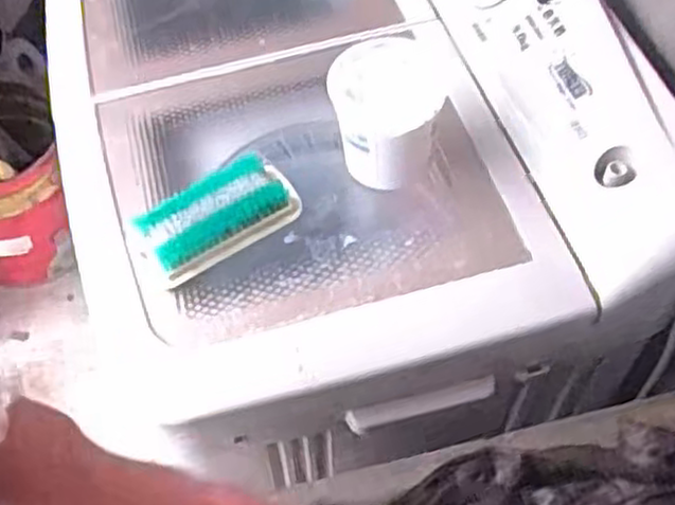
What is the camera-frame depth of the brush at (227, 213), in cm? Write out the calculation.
Edge pixels: (144, 255), (284, 176)
Real size parallel to the image plane ≈ 12.7 cm
Size in the image = √((284 − 144)² + (255 − 176)²) = 161 px
Focal length ≈ 790 px
Distance from the camera = focal length × real size / size in the image = 790 × 12.7 / 161 = 62.3 cm
